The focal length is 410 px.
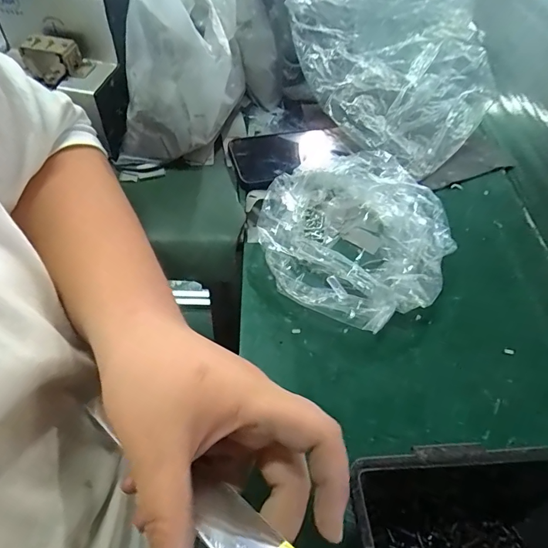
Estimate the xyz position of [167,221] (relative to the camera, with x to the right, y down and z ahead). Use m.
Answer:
(-0.102, -0.050, 0.380)

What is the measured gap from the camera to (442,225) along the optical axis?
352 millimetres

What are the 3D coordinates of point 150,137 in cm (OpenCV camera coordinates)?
(-12.5, -13.9, 40.0)

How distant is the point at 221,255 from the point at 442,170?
0.853 feet

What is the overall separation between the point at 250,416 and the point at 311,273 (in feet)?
0.653

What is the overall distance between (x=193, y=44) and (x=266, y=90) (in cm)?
14.8

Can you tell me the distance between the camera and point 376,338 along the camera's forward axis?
1.095 feet

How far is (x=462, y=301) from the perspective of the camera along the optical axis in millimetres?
359

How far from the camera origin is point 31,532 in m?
0.192

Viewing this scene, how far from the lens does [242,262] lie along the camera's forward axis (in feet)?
1.217

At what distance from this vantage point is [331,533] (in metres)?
0.177

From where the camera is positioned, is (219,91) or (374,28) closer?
(219,91)

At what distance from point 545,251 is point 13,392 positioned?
441 mm

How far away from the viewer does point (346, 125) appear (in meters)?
0.455

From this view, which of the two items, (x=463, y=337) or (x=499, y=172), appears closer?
(x=463, y=337)

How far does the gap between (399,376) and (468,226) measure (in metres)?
0.185

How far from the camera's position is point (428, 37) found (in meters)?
0.498

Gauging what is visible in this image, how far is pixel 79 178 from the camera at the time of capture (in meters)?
0.285

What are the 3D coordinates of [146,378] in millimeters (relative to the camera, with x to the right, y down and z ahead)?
(-61, 50, 194)

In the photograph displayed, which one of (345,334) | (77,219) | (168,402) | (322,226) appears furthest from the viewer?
(322,226)

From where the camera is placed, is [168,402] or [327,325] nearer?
[168,402]

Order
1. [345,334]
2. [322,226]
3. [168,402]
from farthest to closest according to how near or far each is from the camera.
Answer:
[322,226]
[345,334]
[168,402]

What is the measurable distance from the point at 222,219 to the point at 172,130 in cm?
10.0
